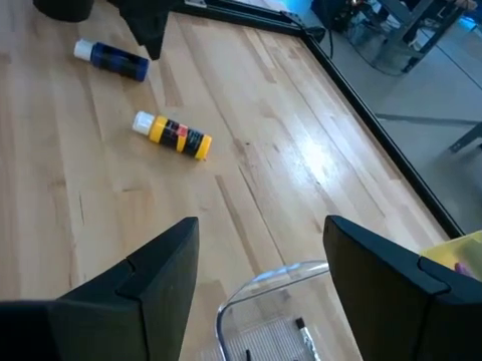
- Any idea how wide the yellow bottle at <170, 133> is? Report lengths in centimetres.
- 3.2 centimeters.
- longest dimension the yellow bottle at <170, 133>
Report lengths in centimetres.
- 9.8 centimeters.
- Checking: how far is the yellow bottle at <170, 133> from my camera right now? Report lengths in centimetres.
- 41.5 centimeters.
